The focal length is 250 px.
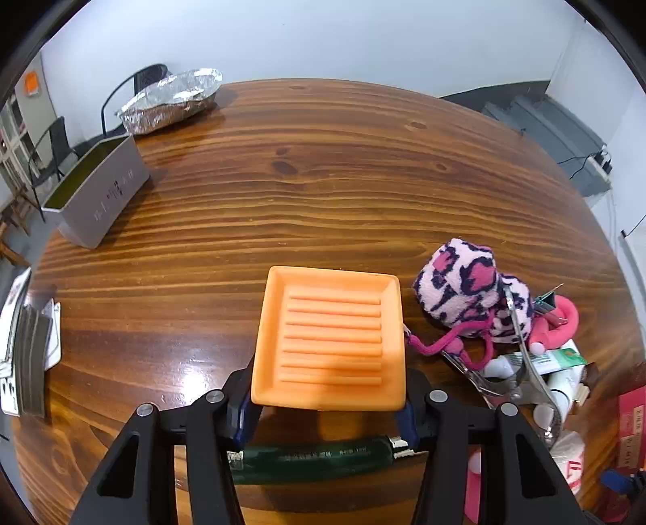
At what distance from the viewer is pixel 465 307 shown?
0.122 meters

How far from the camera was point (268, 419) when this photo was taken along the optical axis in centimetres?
11.6

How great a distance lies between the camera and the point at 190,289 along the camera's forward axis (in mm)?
148

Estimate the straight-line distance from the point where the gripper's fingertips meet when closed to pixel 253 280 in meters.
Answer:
0.064

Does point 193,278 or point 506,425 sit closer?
point 506,425

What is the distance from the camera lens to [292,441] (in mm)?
111

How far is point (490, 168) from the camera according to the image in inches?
10.32

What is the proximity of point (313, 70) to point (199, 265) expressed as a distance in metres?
1.661

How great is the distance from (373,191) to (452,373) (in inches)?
6.23

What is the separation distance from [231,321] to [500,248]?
0.231 m

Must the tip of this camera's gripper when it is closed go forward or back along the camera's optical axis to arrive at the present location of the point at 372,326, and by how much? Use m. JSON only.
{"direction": "back", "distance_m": 0.039}

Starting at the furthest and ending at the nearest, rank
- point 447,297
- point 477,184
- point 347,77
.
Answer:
1. point 347,77
2. point 477,184
3. point 447,297

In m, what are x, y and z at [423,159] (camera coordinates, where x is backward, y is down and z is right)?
(-0.242, -0.142, 0.110)

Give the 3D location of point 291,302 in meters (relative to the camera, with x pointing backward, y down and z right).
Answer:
(-0.095, 0.007, -0.014)

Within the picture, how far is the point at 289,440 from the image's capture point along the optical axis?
11.1 centimetres

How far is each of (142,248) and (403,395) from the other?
0.207 metres

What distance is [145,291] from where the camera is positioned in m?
0.144

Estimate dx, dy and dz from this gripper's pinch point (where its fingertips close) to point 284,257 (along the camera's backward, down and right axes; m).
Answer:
(-0.034, -0.052, -0.028)

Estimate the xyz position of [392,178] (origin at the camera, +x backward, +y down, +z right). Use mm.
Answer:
(-216, -101, 62)

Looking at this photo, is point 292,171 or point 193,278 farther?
point 292,171

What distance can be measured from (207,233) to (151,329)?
0.082m

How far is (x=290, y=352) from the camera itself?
8.6cm

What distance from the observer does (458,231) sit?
192 millimetres

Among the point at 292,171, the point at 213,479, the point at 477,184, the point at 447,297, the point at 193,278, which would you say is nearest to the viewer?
the point at 213,479

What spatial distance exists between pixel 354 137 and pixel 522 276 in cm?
23.1

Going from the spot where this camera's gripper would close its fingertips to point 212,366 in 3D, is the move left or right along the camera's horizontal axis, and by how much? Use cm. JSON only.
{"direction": "left", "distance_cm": 6.5}

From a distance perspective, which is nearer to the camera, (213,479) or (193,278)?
(213,479)
